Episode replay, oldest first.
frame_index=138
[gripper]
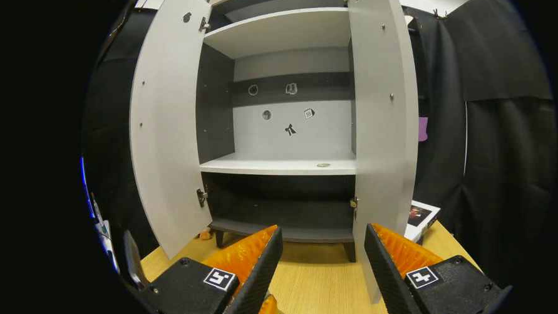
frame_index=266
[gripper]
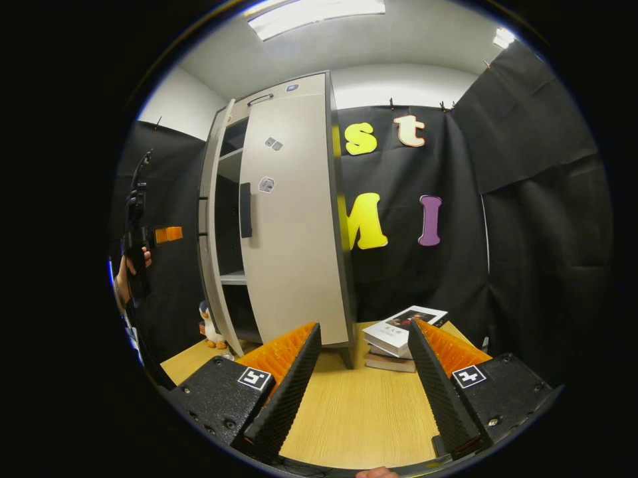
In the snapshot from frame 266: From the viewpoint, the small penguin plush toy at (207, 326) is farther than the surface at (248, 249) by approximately 212 mm.
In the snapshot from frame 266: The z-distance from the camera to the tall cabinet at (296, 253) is 478 mm.
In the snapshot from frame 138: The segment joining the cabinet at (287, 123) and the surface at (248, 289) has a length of 676 mm.
